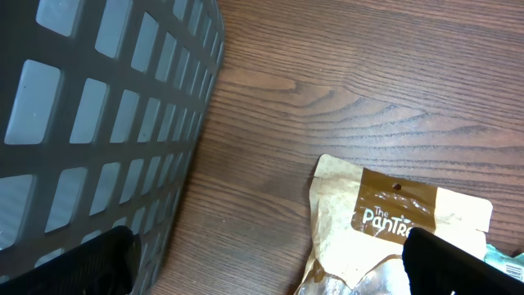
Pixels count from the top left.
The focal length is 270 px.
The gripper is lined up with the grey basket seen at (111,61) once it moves 6.4 centimeters left and 5.6 centimeters up.
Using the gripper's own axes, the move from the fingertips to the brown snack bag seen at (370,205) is 9.8 centimeters right, 8.1 centimeters down and 12.4 centimeters forward.
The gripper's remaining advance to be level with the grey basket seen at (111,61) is 4.7 centimeters.
